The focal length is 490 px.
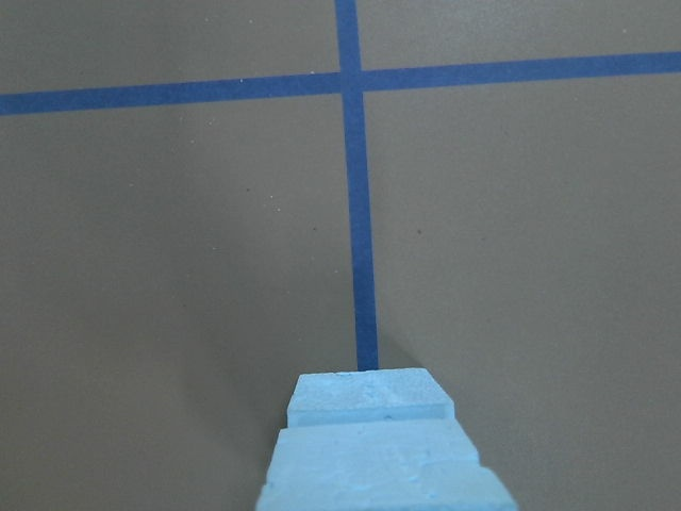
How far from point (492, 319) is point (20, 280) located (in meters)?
0.221

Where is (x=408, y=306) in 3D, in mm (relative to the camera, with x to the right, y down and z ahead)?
(31, 23, 229)

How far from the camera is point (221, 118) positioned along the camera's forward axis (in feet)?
0.756

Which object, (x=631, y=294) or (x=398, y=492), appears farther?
(x=631, y=294)

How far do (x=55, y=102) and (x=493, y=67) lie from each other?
0.672 feet

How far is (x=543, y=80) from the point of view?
0.229 m

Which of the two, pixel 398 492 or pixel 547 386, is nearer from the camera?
pixel 398 492

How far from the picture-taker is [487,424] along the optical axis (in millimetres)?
229

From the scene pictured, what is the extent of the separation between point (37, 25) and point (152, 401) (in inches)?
7.30

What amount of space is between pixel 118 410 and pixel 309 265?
0.112 meters

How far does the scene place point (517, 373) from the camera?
0.752 feet

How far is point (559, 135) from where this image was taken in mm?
229

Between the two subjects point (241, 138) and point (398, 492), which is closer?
point (398, 492)

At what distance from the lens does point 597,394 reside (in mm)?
229

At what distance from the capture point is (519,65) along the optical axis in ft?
0.751

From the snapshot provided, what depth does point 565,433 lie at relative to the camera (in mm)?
229

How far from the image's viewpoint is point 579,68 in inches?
9.01

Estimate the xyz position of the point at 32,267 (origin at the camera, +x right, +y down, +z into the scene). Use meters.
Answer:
(-0.144, 0.005, 0.231)

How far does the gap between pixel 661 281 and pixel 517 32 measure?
0.133 m

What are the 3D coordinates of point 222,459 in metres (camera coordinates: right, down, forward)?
(-0.055, 0.094, 0.230)
